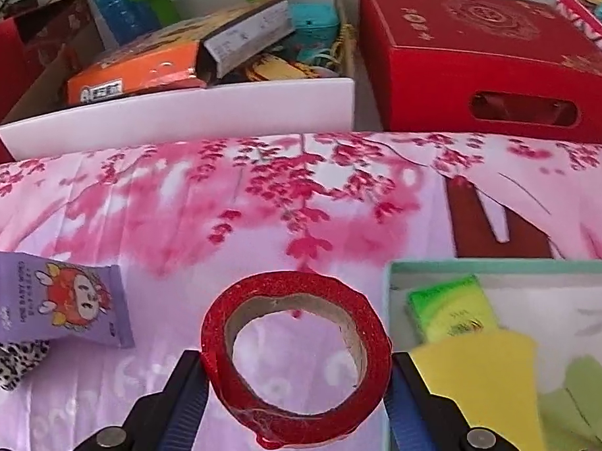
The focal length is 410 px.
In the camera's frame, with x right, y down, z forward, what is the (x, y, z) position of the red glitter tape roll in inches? (-0.4, 0.5, 4.9)
